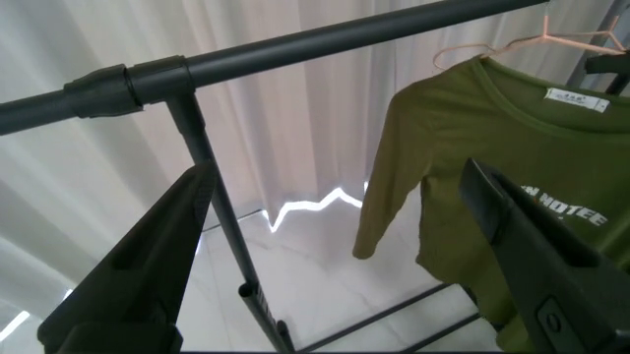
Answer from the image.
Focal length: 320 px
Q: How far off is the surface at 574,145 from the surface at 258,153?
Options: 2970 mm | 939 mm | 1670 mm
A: 939 mm
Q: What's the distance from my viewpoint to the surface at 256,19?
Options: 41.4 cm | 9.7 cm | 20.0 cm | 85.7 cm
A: 85.7 cm
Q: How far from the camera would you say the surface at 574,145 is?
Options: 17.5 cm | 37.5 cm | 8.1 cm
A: 37.5 cm
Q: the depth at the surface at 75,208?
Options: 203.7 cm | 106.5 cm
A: 106.5 cm
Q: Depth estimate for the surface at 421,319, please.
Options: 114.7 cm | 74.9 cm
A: 114.7 cm
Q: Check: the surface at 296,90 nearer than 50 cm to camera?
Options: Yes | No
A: No
